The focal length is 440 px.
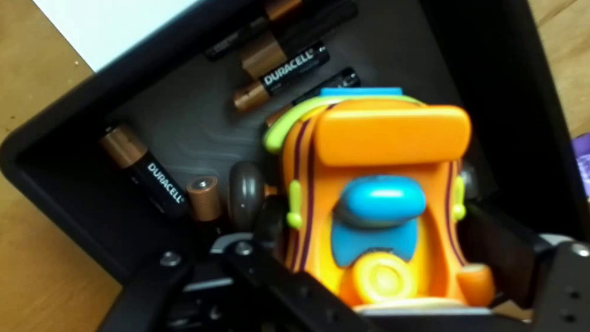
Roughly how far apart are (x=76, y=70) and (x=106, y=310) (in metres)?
0.132

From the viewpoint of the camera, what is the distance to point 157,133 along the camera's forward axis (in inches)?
7.36

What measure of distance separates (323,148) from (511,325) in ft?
0.215

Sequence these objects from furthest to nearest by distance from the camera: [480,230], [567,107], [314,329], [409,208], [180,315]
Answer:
[567,107] → [480,230] → [409,208] → [180,315] → [314,329]

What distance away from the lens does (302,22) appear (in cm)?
16.2

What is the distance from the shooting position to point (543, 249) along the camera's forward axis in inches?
4.87

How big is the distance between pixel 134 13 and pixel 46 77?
0.149ft

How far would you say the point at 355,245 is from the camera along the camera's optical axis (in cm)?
14.2

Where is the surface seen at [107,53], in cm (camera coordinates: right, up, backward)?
(-7.5, 4.5, -17.4)

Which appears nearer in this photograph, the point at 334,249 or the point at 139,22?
the point at 334,249

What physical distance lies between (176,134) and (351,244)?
9.3 centimetres

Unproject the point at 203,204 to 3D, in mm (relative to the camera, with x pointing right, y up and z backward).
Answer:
(-40, -16, -189)

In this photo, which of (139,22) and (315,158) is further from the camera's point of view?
(139,22)

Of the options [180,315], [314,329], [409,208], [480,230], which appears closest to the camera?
[314,329]

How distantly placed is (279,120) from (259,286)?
3.09 inches

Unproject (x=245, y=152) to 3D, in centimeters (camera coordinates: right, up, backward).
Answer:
(-2.2, 0.6, -19.6)

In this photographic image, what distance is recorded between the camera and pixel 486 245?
6.03 inches

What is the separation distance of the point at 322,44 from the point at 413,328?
113 millimetres

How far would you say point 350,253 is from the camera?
0.142 m

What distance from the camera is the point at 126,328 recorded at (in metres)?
0.090

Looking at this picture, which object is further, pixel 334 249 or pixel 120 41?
pixel 120 41

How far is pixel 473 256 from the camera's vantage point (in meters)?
0.164

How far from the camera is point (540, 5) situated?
0.189 metres
